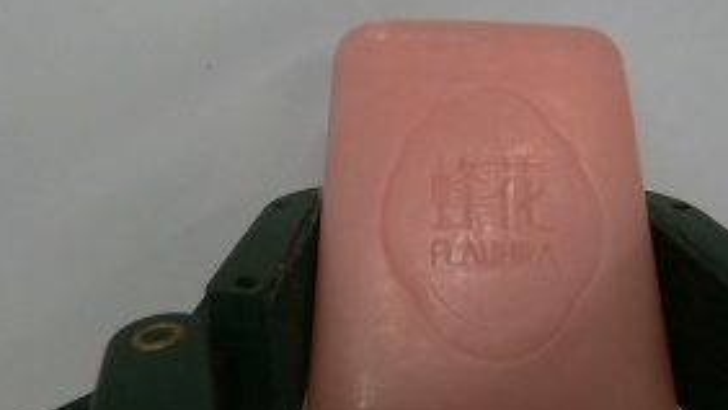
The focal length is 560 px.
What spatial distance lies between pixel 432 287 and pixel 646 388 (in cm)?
3.2

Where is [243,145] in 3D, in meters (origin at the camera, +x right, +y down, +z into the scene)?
(-0.025, -0.013, 0.121)

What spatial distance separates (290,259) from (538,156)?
0.126 ft

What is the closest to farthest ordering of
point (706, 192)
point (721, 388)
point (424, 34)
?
point (721, 388)
point (424, 34)
point (706, 192)

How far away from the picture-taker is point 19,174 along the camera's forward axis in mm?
122

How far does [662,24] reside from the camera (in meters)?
0.127

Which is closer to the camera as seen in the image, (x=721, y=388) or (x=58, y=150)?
(x=721, y=388)

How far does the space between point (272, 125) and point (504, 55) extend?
55 millimetres

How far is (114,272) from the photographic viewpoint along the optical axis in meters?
0.113

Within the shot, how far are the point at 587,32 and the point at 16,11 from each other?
128mm

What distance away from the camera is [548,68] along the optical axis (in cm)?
8.6

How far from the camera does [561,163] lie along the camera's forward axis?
80 millimetres

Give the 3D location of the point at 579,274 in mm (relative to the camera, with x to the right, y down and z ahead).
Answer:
(30, 10, 76)

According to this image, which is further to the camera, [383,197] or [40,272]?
[40,272]

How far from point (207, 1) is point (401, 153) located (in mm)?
79

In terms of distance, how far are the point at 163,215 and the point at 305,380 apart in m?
0.053

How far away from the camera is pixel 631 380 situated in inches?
2.86

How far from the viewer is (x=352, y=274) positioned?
0.079m

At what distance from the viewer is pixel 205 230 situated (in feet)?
0.377

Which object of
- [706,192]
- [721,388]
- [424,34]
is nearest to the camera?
[721,388]

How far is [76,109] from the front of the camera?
0.416ft

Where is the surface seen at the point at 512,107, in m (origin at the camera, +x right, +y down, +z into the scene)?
(0.023, -0.015, 0.083)

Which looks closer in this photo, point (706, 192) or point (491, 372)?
point (491, 372)
